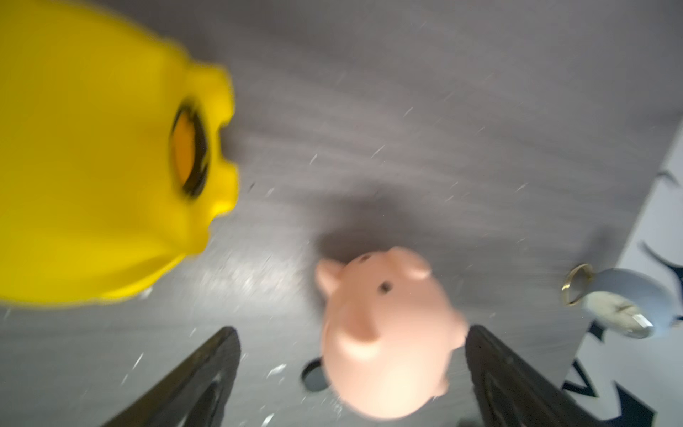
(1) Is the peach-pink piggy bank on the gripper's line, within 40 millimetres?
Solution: no
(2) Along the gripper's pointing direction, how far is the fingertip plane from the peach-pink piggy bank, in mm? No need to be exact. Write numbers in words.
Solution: forty-one millimetres
